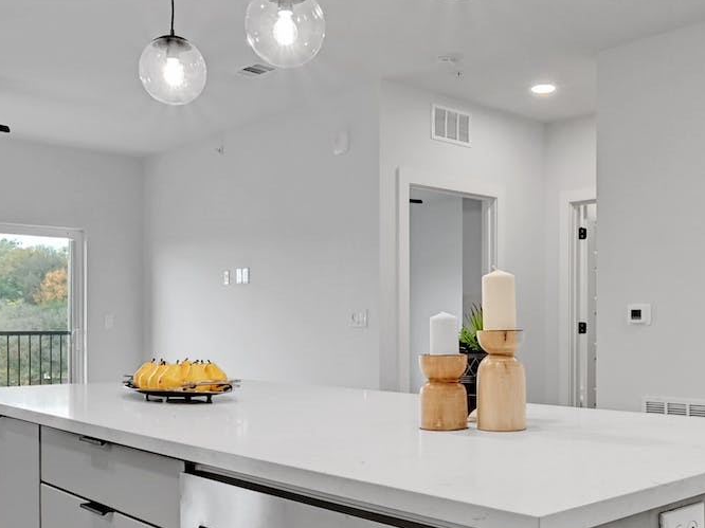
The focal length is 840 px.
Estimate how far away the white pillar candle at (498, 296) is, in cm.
149.2
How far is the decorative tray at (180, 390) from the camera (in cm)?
223.8
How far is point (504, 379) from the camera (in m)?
1.59
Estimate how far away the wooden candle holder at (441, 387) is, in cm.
161.3
